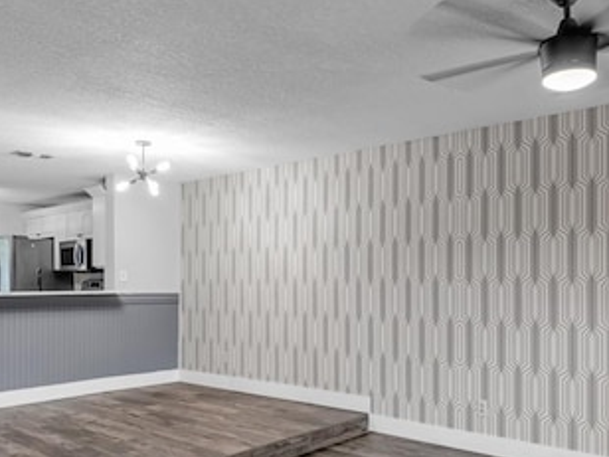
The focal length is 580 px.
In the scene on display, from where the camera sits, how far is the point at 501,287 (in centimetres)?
427

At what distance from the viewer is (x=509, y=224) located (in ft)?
14.0

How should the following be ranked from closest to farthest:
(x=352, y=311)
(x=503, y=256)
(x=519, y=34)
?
(x=519, y=34) < (x=503, y=256) < (x=352, y=311)

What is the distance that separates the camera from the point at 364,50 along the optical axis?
10.3 ft

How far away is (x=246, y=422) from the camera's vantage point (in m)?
4.79

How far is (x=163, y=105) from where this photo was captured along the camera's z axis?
4.16m

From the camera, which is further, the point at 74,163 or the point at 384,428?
the point at 74,163

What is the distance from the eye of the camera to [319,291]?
5.56m

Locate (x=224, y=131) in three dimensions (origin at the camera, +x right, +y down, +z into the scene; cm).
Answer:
(-60, -74, 479)

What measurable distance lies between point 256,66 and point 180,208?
163 inches

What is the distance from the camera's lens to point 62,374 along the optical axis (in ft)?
20.0

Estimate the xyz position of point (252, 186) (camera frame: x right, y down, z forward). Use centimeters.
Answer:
(-52, -42, 636)

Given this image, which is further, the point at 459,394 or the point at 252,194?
the point at 252,194

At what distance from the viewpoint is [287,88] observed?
12.3ft

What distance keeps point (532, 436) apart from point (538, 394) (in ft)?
1.02

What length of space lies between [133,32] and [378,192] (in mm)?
2656

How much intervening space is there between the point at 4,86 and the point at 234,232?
3.00 metres

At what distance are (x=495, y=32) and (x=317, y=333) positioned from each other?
340 cm

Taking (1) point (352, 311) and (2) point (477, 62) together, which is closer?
(2) point (477, 62)

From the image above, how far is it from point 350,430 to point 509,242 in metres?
2.06

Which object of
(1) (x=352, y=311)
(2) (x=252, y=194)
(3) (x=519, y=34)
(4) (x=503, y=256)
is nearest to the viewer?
(3) (x=519, y=34)

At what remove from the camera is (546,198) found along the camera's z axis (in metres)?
4.06

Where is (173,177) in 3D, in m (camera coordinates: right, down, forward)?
(-1.42, -0.54, 6.79)
